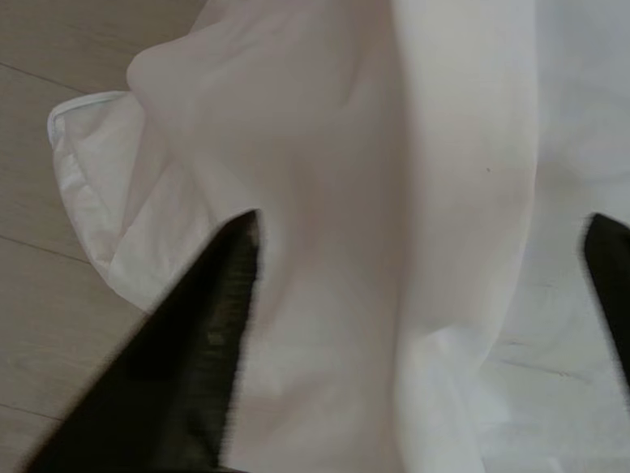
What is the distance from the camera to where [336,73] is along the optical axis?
0.143 meters

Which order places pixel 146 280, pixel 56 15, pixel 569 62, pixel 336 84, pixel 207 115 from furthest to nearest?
pixel 56 15
pixel 146 280
pixel 207 115
pixel 336 84
pixel 569 62

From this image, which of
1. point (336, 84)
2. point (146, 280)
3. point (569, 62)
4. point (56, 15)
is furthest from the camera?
point (56, 15)

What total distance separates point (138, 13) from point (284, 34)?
1.898ft

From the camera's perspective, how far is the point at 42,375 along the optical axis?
2.331ft

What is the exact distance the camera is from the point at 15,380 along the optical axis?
71.1 cm

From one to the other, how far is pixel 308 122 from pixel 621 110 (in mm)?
80

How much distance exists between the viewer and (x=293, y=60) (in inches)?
6.06

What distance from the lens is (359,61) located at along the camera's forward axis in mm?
137

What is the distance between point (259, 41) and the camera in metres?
0.164

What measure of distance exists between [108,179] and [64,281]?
0.469 metres

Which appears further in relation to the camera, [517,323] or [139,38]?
[139,38]

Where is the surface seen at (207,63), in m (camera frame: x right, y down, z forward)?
(-0.033, -0.055, 0.175)

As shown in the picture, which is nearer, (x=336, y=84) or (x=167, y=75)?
(x=336, y=84)

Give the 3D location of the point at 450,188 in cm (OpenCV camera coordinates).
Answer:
(3.0, -1.1, 11.5)

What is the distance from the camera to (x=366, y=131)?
13.7 centimetres

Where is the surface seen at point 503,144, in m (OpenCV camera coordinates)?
(0.042, -0.021, 0.114)

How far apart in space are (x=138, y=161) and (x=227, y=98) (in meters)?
0.122

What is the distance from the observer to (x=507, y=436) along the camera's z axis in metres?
0.174

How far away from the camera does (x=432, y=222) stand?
0.387 feet

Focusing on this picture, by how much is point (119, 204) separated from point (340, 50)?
0.176 metres

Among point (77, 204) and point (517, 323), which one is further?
point (77, 204)
